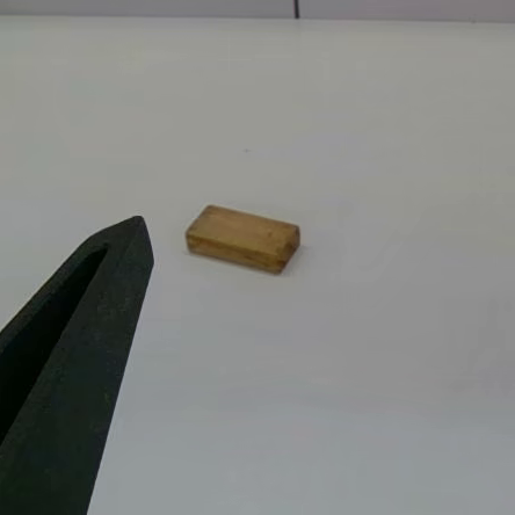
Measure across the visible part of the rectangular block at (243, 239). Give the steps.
Physical span ≈ 6.0 cm
Opposite edges: (189, 226), (295, 252)
Span in pixels = √((295 - 189)² + (252 - 226)²) = 109 px
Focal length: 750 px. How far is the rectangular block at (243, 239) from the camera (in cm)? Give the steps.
Distance = focal length · physical span / span in pixels = 750 · 6.0 / 109 = 41.3 cm
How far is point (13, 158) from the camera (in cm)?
49.6
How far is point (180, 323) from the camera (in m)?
0.373
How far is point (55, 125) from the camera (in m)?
0.529
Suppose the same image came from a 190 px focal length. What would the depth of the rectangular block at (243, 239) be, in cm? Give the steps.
Distance = focal length · physical span / span in pixels = 190 · 6.0 / 109 = 10.5 cm
